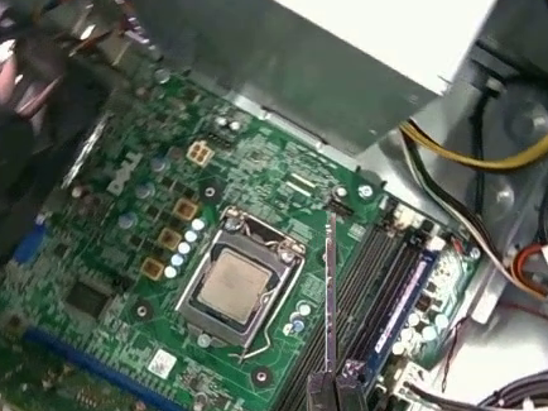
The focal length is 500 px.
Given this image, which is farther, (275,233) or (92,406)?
(275,233)

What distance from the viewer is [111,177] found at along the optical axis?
282 mm

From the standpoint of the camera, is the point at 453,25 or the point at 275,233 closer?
the point at 453,25

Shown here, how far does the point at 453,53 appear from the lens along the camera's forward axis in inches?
5.61

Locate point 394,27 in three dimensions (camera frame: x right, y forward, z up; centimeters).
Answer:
(3.5, 14.3, 5.2)

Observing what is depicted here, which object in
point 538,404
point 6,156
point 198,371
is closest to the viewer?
point 6,156

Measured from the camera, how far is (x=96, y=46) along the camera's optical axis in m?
0.24

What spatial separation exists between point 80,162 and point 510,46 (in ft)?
0.83

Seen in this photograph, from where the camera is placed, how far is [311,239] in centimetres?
28.2

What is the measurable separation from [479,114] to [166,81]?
185 mm

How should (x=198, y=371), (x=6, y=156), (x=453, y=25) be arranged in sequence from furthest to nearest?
(x=198, y=371) → (x=6, y=156) → (x=453, y=25)

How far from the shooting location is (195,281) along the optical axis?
275mm

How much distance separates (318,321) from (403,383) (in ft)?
0.18

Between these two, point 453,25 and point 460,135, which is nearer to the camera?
point 453,25

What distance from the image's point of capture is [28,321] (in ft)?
0.91

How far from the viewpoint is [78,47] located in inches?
9.24

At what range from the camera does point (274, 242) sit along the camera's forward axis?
27.8 centimetres

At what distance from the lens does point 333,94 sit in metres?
0.20

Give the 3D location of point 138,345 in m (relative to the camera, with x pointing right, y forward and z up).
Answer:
(-0.074, 0.279, -0.077)

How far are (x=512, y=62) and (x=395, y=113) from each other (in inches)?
6.31

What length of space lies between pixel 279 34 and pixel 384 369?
192 millimetres

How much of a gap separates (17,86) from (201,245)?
131mm

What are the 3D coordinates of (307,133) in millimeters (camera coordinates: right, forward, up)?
(20, 288, 42)
